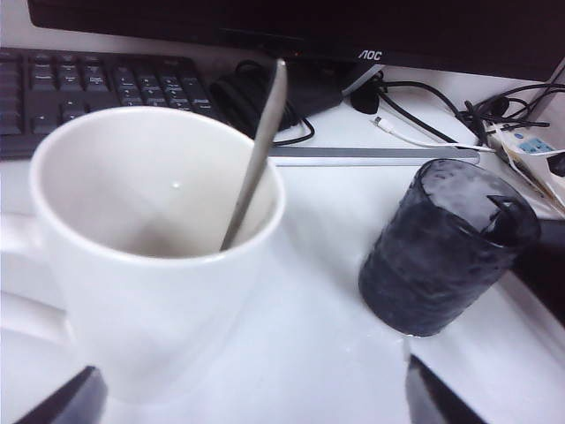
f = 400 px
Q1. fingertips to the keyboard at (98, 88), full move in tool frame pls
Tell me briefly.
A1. Estimate: 15.1 cm left, 0.8 cm up and 27.3 cm forward.

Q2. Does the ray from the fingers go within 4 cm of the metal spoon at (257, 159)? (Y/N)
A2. Y

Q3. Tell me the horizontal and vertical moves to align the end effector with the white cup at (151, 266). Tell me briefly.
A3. Just 3.0 cm left and 1.1 cm up.

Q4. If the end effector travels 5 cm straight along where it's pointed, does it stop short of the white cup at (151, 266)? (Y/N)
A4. N

